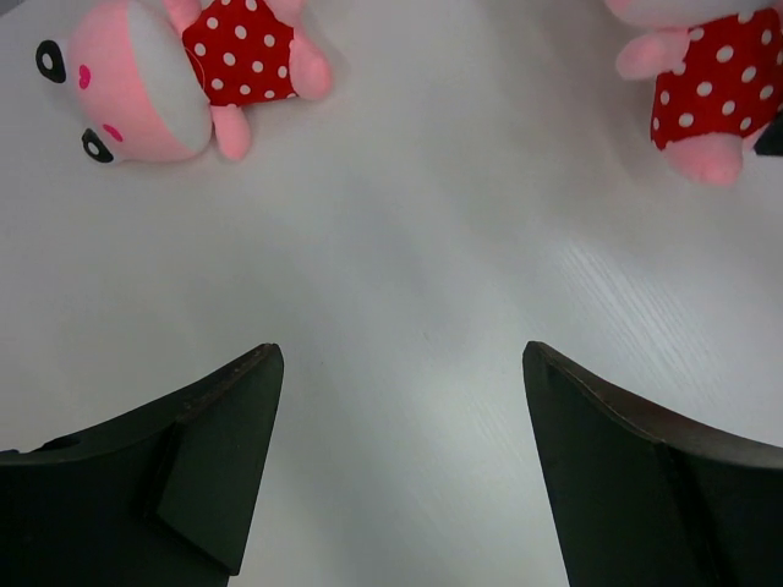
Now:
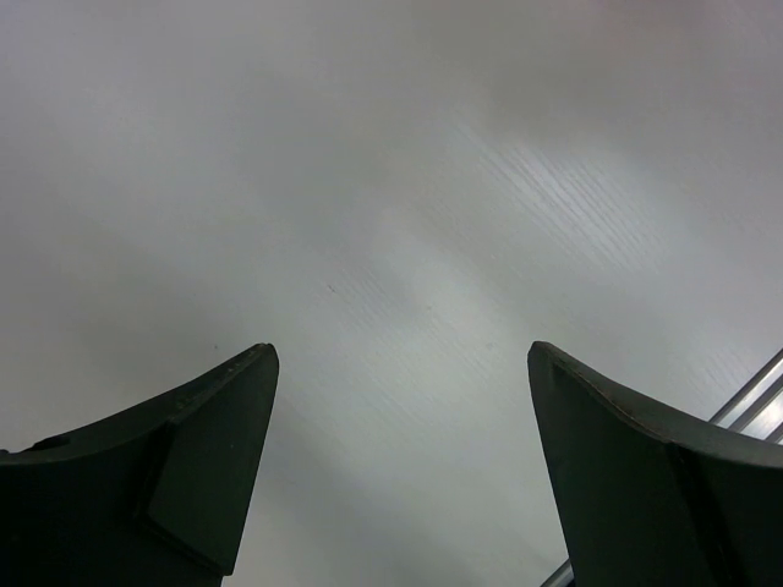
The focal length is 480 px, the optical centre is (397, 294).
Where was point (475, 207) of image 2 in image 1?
[558, 295]
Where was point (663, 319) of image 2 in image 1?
hidden
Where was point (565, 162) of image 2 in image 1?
[643, 274]
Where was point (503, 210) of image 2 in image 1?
[582, 303]
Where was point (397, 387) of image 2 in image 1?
[461, 432]
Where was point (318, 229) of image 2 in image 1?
[427, 285]
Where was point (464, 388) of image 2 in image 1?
[519, 449]
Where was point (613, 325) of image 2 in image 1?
hidden
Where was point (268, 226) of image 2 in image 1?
[388, 275]
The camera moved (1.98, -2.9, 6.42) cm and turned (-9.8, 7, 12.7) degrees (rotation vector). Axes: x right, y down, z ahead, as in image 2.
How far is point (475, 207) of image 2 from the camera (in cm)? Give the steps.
Same point in image 1: (558, 295)
Lens distortion: small
With the camera's turn undone = (558, 295) rotated by (9.8, -7, -12.7) degrees = (485, 185)
Shift in y = 185 − 207 = -22 px
Pixels from centre = 185 − 294 = -109 px
Depth = (focal length × move down − pixels from centre × move ahead) / shift = (480 × (-2.9) − (-109) × 6.42) / (-22) = (-1392 − (-699.78)) / (-22) = -692.22 / (-22) = 31.5 cm
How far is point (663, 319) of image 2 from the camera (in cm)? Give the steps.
Same point in image 1: hidden, so can't triangulate
Depth ≈ 34.5 cm
